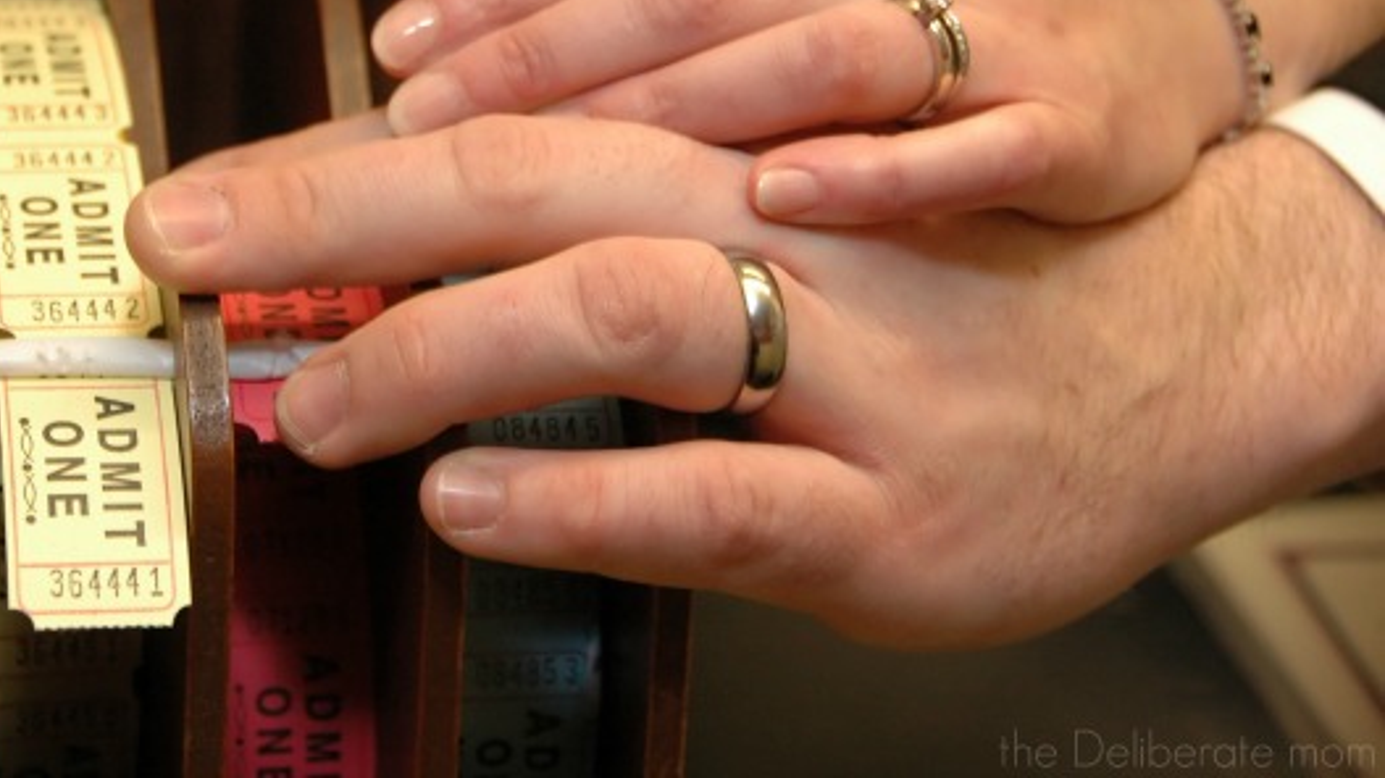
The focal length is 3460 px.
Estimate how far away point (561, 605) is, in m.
0.570
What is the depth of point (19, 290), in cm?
53.4
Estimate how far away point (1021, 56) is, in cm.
55.8
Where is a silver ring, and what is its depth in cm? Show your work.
Location: (758, 335)
Edge pixels: (758, 261), (758, 411)
Size in the image = 411 - 261 = 150 px
Real size ≈ 2.3 cm
Distance = focal length * real size / size in the image = 3460 * 2.3 / 150 = 53.1 cm
